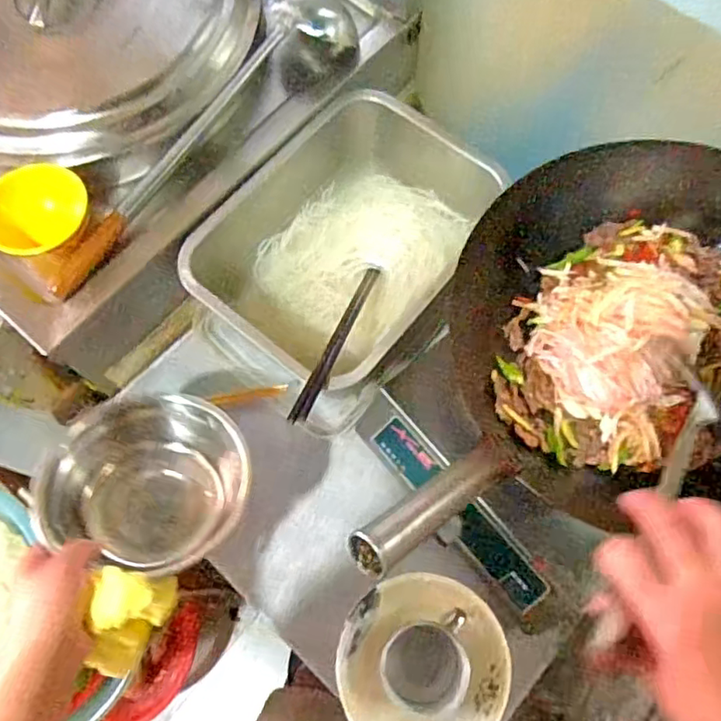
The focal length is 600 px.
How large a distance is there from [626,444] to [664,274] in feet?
0.56

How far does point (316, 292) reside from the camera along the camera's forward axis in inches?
30.60

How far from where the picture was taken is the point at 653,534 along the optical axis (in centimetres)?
37.0

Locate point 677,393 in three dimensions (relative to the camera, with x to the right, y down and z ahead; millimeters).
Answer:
(309, 32, 590)

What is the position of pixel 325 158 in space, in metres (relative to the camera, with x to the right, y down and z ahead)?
(-0.046, -0.271, 0.810)

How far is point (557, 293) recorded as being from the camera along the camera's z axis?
615 mm

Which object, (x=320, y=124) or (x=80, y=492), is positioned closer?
(x=80, y=492)

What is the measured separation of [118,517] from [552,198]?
553 millimetres

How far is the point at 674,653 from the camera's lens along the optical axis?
33.1cm

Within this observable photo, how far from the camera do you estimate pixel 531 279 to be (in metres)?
0.64

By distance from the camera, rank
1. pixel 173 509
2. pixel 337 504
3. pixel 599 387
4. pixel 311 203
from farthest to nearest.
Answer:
pixel 311 203, pixel 337 504, pixel 173 509, pixel 599 387

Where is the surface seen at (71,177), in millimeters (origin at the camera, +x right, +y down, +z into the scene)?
(-325, -206, 680)

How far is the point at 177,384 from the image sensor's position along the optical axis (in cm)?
80.5

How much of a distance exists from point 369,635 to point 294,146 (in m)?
0.58

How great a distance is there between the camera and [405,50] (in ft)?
2.68

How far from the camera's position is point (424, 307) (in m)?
0.65

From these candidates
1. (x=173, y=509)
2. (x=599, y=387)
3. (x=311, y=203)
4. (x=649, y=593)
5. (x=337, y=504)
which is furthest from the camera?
(x=311, y=203)

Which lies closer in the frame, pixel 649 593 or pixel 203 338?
pixel 649 593

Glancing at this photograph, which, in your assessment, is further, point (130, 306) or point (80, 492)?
point (130, 306)

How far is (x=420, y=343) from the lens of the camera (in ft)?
2.15

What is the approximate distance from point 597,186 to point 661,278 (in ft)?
0.37

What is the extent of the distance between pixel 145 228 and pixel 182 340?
0.16 m

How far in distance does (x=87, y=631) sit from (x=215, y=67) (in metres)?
0.63
